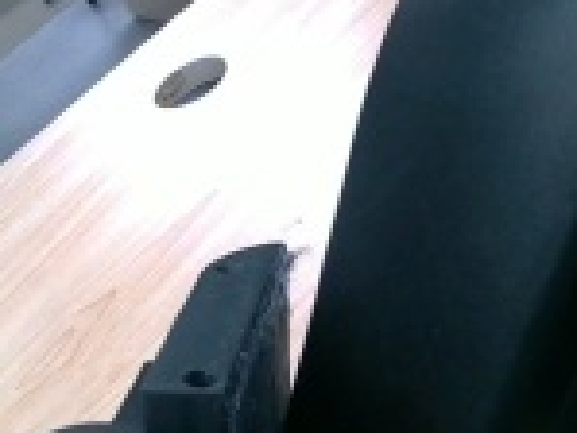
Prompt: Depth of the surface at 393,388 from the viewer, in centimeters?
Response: Roughly 8.3cm from the viewpoint.

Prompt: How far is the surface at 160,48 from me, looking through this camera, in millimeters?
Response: 584mm, roughly.

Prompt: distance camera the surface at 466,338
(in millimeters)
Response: I'd estimate 78mm.

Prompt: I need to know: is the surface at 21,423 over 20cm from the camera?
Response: yes

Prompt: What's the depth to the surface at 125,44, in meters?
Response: Estimated at 2.152m.

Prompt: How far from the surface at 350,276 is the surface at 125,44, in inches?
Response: About 84.4in.

